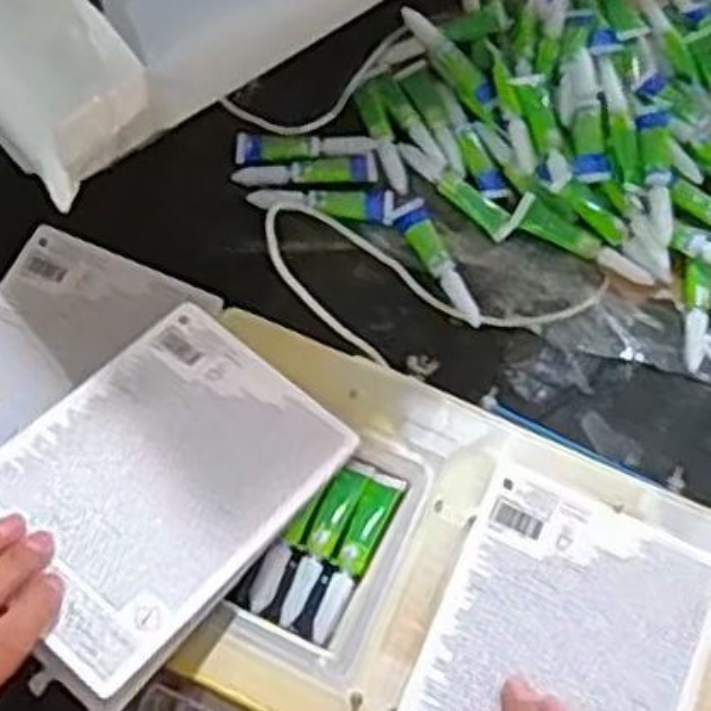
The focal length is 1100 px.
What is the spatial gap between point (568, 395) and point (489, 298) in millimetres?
67

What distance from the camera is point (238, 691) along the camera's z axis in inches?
19.94

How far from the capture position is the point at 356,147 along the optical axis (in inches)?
24.84

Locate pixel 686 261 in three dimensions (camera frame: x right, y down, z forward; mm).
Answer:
(179, -52, 601)

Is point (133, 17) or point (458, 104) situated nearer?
point (133, 17)

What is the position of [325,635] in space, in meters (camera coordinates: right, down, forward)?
(-0.014, 0.125, 0.512)

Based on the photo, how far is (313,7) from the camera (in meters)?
0.502

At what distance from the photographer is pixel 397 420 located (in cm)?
54.5

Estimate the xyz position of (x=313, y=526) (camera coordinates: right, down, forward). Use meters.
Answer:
(-0.020, 0.080, 0.530)

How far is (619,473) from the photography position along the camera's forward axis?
53.8 cm

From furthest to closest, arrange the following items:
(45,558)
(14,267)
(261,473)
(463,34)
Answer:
(463,34)
(14,267)
(261,473)
(45,558)

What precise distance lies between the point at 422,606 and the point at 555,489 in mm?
83

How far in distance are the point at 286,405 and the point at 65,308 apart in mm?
141

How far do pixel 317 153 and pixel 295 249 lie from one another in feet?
0.210

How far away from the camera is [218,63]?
490 mm

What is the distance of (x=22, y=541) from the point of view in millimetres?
456

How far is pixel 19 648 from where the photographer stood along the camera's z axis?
0.419m

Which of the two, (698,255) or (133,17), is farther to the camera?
(698,255)

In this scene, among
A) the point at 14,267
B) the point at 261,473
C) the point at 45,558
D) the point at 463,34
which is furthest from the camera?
the point at 463,34

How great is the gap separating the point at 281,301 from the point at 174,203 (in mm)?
84

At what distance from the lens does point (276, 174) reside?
0.625 m

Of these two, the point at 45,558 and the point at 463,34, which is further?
the point at 463,34

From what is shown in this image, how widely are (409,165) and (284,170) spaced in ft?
0.237
